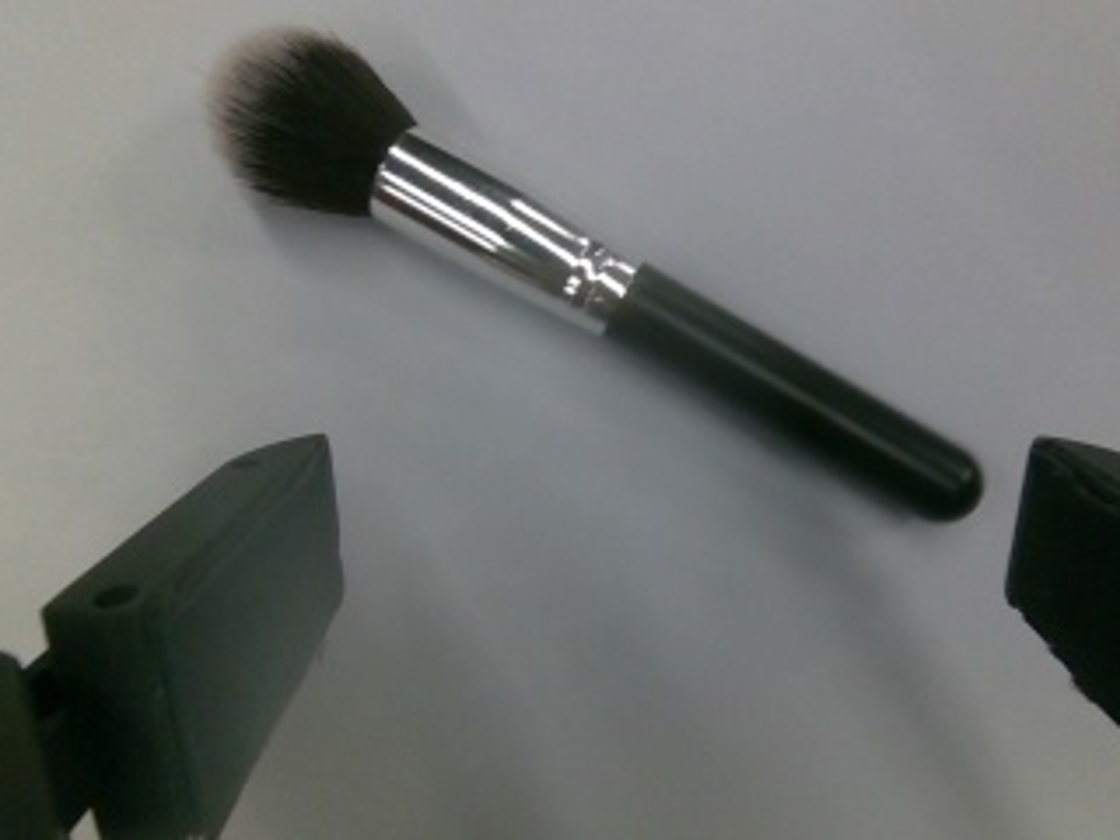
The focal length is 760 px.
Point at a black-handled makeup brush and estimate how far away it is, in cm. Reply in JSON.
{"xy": [323, 148], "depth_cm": 13.6}
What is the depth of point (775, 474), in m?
0.156
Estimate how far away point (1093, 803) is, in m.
0.154
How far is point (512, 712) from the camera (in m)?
0.155
